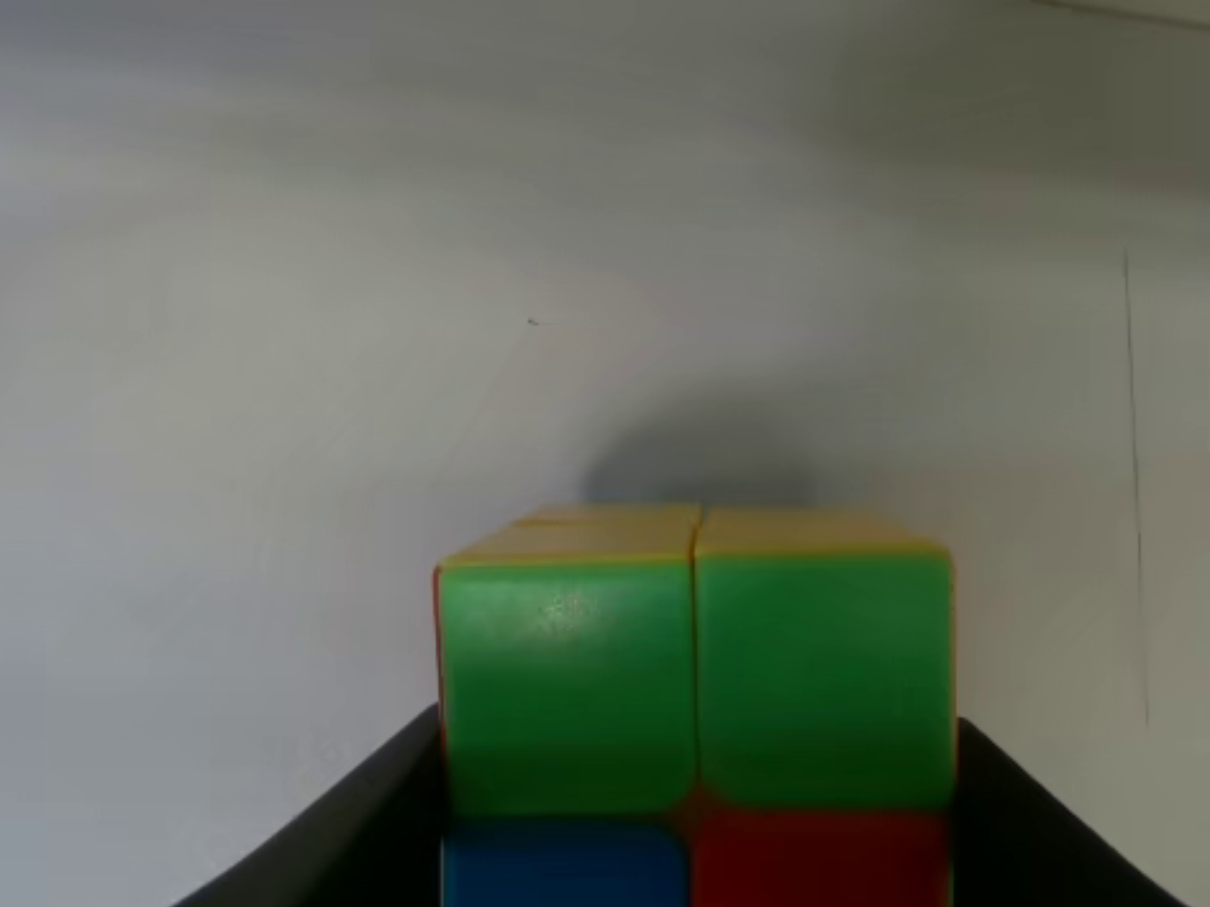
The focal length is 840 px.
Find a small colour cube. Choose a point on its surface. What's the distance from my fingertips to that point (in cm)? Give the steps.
Where the fingertips would meet: at (700, 727), depth ≈ 9.9 cm
Small colour cube: at (529, 872), depth ≈ 8.5 cm
Forward = object depth − fingertip depth = 8.5 − 9.9 = -1.4 cm
Right of the fingertips ≈ -1.7 cm
Down from the fingertips ≈ 1.1 cm
Straight-line distance = √(forward² + right² + down²) = √((-1.4)² + (-1.7)² + 1.1²) = 2.5 cm
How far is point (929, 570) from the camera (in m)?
0.084
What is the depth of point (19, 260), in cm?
15.5
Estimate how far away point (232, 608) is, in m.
0.148
